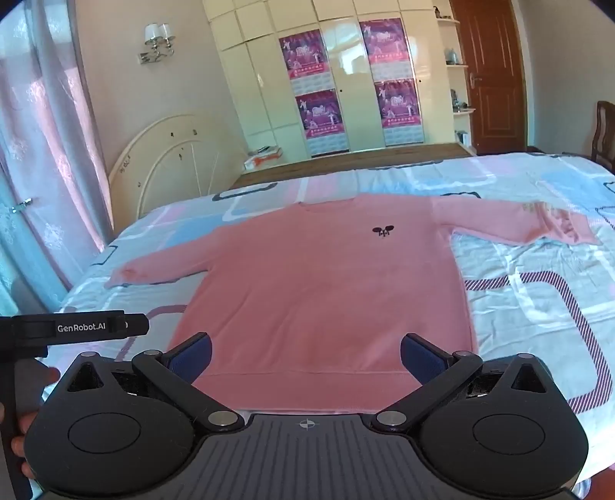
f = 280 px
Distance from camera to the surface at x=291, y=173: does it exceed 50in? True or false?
True.
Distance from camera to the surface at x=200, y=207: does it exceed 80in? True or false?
False.
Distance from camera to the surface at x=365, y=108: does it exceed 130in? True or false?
False.
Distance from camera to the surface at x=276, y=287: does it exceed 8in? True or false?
True.
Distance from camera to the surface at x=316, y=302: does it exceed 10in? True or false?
True.
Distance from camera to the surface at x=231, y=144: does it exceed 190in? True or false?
False.
